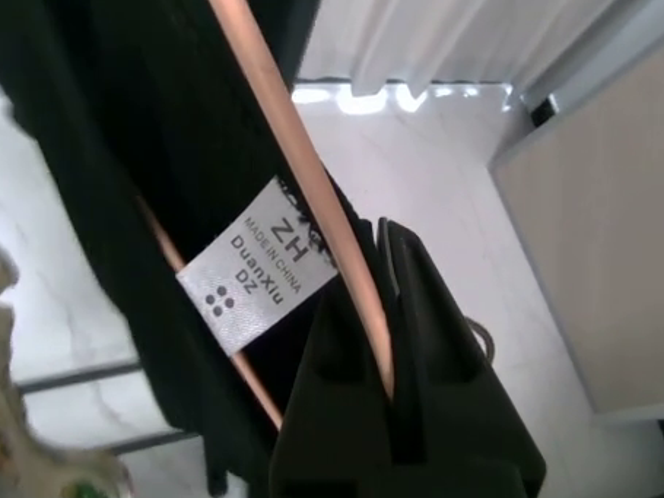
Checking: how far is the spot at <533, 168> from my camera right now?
1370 millimeters

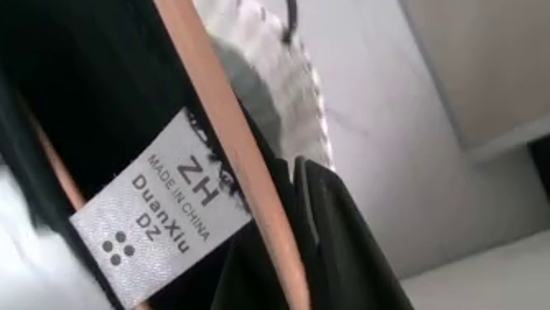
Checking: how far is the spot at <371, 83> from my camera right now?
1348 millimeters

